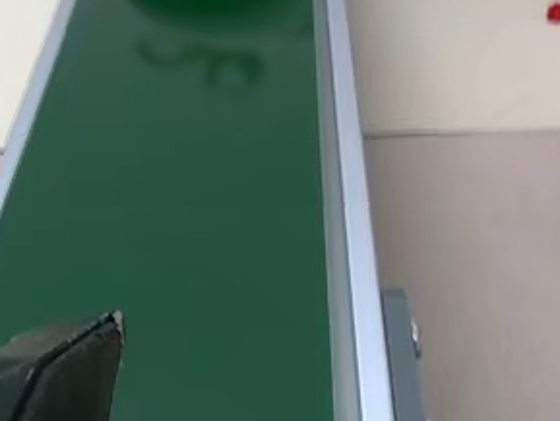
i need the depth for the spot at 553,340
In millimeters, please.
The depth is 216 mm.
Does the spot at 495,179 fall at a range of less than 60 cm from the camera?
yes
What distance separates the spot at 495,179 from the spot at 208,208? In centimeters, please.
About 13.2 cm apart.
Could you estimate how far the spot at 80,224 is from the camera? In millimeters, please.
Roughly 181 mm.
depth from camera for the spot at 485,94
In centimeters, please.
The spot at 485,94 sits about 31.0 cm away.
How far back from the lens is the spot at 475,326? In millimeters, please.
Maybe 224 mm.
